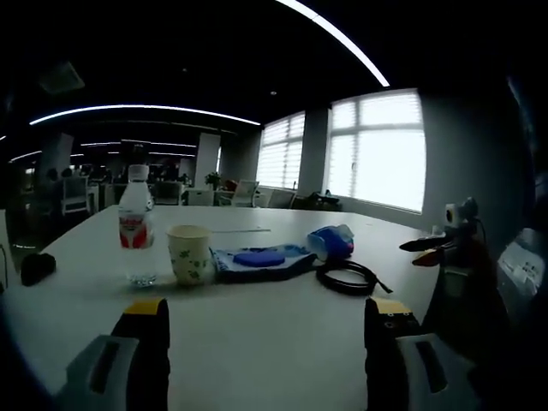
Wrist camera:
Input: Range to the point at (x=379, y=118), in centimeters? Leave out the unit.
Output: 201.3
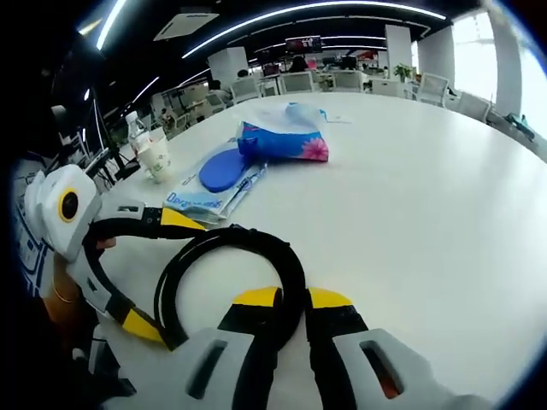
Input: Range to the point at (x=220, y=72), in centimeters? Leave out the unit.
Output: 362.4
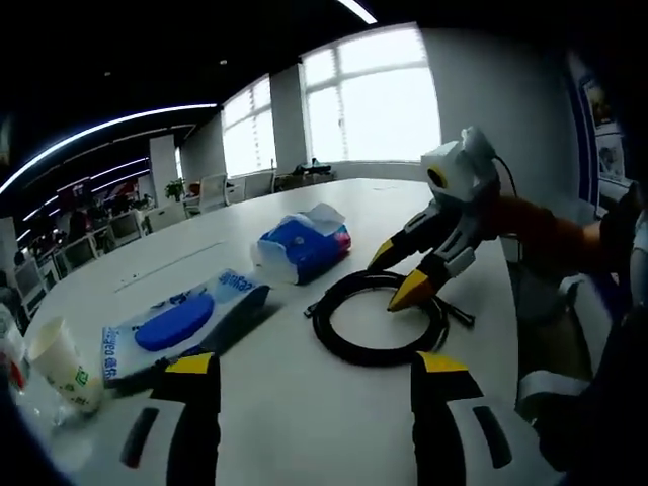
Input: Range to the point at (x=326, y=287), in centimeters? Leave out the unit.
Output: 27.0
